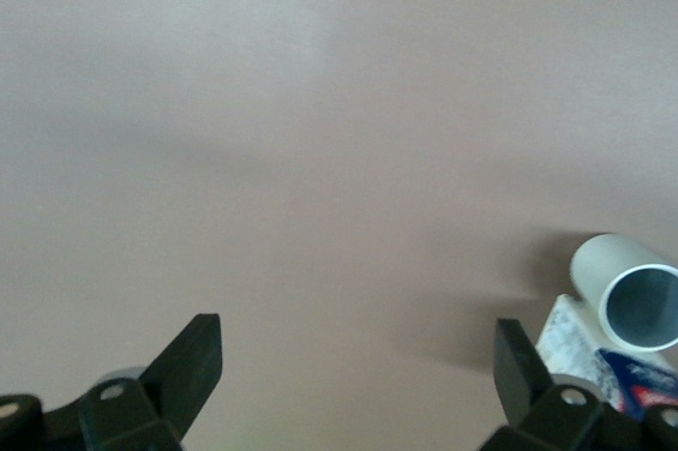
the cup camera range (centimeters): 46
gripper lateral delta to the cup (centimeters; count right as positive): +27
